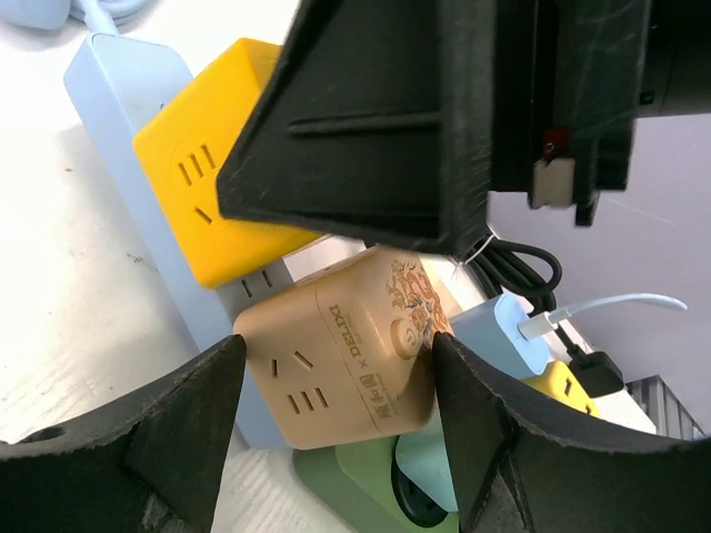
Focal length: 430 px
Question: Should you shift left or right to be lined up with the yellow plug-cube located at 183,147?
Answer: Left

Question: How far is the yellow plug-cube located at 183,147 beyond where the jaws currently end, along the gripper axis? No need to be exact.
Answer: 4cm

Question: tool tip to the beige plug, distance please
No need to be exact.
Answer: 2cm

